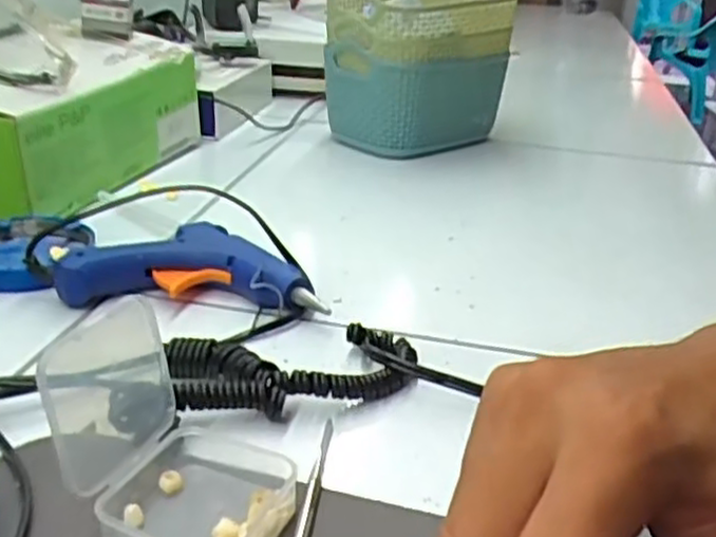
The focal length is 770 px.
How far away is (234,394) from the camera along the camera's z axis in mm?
324

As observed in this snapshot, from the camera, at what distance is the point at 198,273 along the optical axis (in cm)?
42.7

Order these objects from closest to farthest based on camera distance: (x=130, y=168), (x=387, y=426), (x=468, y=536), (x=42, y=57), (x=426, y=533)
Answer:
(x=468, y=536) → (x=426, y=533) → (x=387, y=426) → (x=42, y=57) → (x=130, y=168)

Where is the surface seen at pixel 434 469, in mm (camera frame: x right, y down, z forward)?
(30, 80, 304)

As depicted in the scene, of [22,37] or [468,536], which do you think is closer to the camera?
[468,536]

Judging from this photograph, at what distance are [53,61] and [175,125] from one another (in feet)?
0.476

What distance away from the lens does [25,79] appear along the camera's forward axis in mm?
506

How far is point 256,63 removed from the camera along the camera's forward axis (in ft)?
2.670

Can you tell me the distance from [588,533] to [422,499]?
4.83 inches

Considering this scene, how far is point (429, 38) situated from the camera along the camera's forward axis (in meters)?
0.648

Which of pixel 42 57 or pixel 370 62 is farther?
pixel 370 62

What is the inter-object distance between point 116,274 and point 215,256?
53mm

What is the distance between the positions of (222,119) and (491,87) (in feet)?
0.831

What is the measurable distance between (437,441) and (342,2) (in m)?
0.457

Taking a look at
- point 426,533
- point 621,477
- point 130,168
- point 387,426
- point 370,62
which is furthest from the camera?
point 370,62

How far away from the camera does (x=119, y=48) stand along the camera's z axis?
0.613 m

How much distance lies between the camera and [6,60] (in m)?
0.522

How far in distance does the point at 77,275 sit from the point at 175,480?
0.535 feet

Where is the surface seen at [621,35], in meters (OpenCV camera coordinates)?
(0.692, -0.611, 2.026)

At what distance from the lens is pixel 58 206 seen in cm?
50.8

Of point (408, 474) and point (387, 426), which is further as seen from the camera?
point (387, 426)

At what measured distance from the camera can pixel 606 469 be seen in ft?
0.592

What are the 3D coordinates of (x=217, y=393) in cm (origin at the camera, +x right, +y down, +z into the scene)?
(-5.9, 5.2, 32.3)
